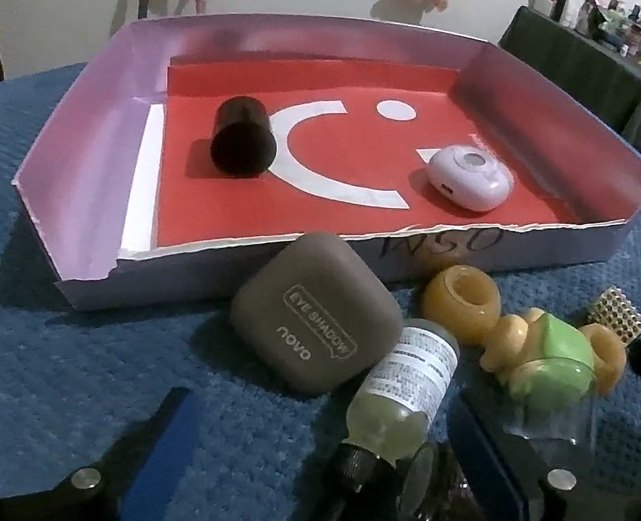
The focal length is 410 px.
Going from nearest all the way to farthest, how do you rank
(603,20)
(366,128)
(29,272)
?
1. (29,272)
2. (366,128)
3. (603,20)

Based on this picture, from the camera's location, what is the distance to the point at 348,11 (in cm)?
119.9

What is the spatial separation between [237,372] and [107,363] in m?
0.05

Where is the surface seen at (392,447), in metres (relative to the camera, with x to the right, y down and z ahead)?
(0.023, 0.058, 0.118)

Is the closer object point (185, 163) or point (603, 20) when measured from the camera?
point (185, 163)

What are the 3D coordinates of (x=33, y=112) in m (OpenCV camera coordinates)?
(-0.251, -0.134, 0.282)

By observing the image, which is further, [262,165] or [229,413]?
[262,165]

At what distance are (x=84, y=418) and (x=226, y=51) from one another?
277 millimetres

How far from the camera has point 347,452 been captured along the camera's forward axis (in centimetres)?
11.5

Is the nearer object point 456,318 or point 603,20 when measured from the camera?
point 456,318

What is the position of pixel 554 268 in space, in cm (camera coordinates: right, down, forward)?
(13.7, 0.3, 21.4)

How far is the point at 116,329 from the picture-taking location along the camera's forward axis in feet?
0.50

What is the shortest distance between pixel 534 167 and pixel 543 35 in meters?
1.25

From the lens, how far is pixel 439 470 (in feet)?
0.35

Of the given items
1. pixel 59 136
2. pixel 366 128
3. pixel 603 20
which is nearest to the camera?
pixel 59 136

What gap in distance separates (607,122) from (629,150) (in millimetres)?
1010

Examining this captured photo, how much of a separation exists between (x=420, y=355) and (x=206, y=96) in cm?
26.4

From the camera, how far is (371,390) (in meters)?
0.13

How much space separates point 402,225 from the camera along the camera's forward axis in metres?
0.22

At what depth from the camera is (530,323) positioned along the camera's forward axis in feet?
0.48

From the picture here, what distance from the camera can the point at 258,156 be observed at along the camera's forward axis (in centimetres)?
22.6

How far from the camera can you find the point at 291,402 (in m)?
0.14

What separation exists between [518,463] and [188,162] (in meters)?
0.23
